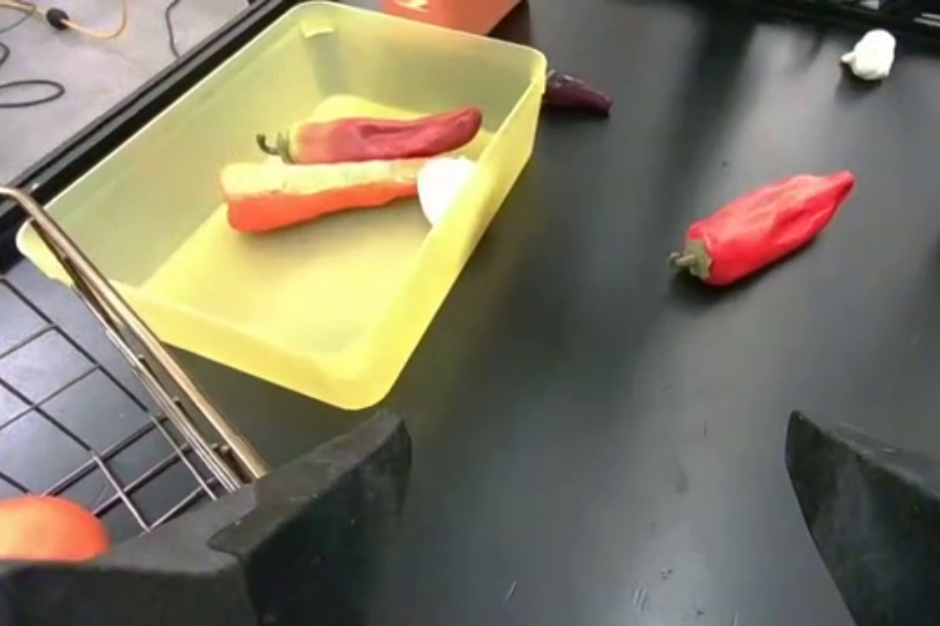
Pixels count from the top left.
To push the carrot off the farther of the photo's left and right edges, which side of it do I poke, right or left? Format: JSON
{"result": "left"}
If a spotlight crossed the photo starting at the left edge, would it light the carrot after or before lighting the centre? Format: JSON
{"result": "before"}
